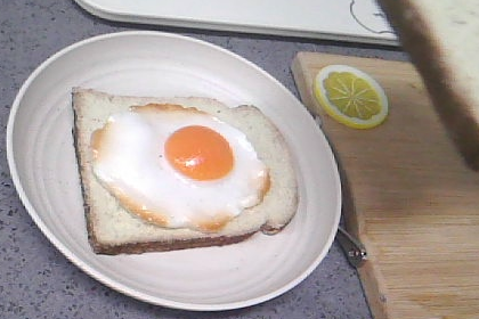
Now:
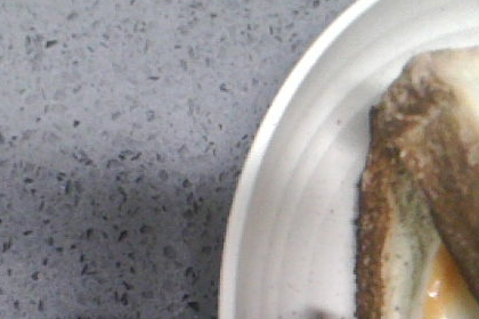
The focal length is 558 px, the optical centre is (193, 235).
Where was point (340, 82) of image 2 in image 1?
[52, 92]
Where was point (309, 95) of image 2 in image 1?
[37, 94]
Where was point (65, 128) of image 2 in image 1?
out of view
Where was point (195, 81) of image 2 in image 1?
out of view
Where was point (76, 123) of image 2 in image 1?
out of view
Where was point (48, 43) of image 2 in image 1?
out of view
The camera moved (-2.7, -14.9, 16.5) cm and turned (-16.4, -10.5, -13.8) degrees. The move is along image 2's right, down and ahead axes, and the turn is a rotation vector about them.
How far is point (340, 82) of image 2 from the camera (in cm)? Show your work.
In image 1: (52, 92)
Lens distortion: small
Corrected for the turn = (52, 92) rotated by (16.4, 10.5, 13.8) degrees = (208, -112)
Disparity in y = -112 − 82 = -194 px
Pixels from centre = -112 − 235 = -347 px
Depth = (focal length × move down − pixels from centre × move ahead) ÷ disparity = (558 × (-14.9) − (-347) × 16.5) ÷ (-194) = (-8314.2 − (-5725.5)) ÷ (-194) = -2588.7 ÷ (-194) = 13.3 cm
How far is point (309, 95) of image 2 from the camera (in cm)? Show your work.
In image 1: (37, 94)
Lens distortion: small
Corrected for the turn = (37, 94) rotated by (16.4, 10.5, 13.8) degrees = (192, -112)
Disparity in y = -112 − 95 = -207 px
Pixels from centre = -112 − 235 = -347 px
Depth = (focal length × move down − pixels from centre × move ahead) ÷ disparity = (558 × (-14.9) − (-347) × 16.5) ÷ (-207) = (-8314.2 − (-5725.5)) ÷ (-207) = -2588.7 ÷ (-207) = 12.5 cm
